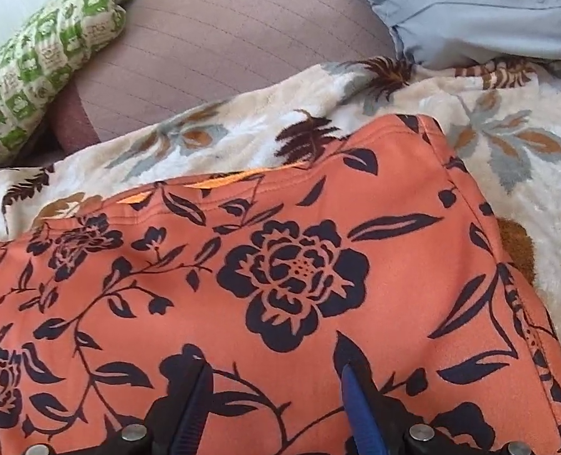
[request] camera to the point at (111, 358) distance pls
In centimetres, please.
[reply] It's roughly 14.8cm from the lens.
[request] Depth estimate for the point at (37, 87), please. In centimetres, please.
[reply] The depth is 35.3cm.
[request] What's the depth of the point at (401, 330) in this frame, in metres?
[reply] Its depth is about 0.130m.
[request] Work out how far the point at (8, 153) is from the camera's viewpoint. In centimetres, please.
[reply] Maybe 39.0cm.
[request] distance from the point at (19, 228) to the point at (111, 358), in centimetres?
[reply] It's about 29.8cm.
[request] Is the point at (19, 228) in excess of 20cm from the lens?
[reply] Yep.
